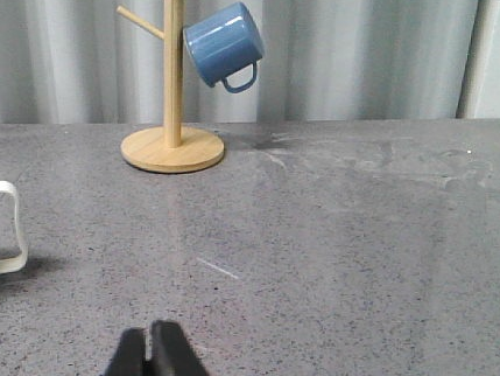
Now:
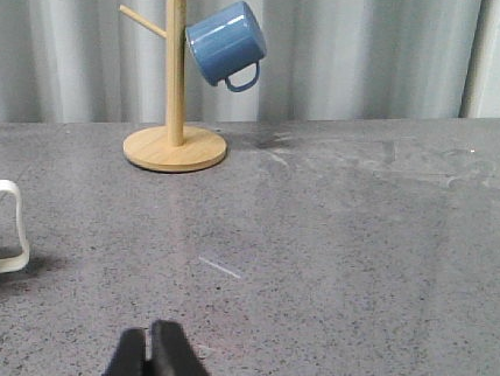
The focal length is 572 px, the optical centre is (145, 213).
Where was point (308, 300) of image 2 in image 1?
[305, 300]
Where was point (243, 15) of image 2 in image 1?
[240, 16]
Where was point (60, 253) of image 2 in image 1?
[57, 254]
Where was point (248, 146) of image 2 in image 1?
[246, 147]
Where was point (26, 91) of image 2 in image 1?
[24, 92]
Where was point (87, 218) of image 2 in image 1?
[85, 219]
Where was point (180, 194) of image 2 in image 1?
[177, 195]
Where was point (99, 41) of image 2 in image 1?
[97, 42]
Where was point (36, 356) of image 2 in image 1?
[34, 357]
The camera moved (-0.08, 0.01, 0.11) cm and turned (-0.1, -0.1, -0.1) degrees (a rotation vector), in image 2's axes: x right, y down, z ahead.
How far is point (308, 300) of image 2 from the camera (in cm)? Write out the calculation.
In image 1: (305, 300)
Lens distortion: small
With the camera's turn undone = (305, 300) rotated by (0.1, 0.1, 0.1) degrees = (306, 299)
Shift in x = 306 − 308 = -2 px, too small to triangulate
Estimated depth ≈ 42.6 cm
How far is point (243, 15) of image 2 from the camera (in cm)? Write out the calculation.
In image 1: (240, 16)
Lens distortion: small
With the camera's turn undone = (240, 16) rotated by (0.1, 0.1, 0.1) degrees = (241, 15)
Shift in x = 241 − 243 = -2 px, too small to triangulate
Estimated depth ≈ 59.6 cm
